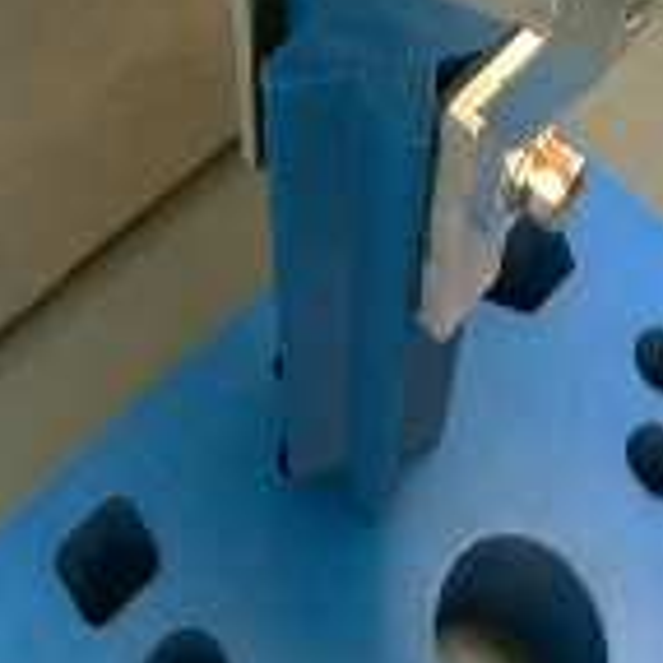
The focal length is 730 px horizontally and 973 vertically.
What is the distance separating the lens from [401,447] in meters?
0.195

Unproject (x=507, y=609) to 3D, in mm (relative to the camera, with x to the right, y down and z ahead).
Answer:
(53, 63, 219)

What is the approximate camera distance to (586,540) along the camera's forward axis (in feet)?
0.639

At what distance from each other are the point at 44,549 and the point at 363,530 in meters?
0.085

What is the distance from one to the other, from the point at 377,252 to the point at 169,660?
10.5 cm

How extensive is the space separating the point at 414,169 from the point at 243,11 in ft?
0.154

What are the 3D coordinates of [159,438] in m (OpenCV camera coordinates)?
(-0.049, 0.023, 0.205)

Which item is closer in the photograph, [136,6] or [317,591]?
[317,591]

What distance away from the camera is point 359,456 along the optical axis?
7.00 inches

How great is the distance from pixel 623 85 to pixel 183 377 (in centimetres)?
25.6

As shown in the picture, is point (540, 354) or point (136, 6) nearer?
point (540, 354)

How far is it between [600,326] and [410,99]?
5.29 inches

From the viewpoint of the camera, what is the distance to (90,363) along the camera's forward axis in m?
0.278

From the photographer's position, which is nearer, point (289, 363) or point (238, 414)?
point (289, 363)

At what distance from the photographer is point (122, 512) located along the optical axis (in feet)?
0.657

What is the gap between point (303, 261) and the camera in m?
0.141

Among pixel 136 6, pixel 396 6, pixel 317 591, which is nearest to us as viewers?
pixel 396 6

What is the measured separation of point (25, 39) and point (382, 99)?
0.657 ft

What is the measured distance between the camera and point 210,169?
0.326 m

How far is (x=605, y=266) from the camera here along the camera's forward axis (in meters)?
0.237

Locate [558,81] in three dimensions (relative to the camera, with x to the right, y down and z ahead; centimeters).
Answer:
(3.3, -2.8, 10.7)

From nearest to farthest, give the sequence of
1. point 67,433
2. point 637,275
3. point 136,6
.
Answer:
point 637,275, point 67,433, point 136,6

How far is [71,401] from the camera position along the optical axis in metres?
0.270
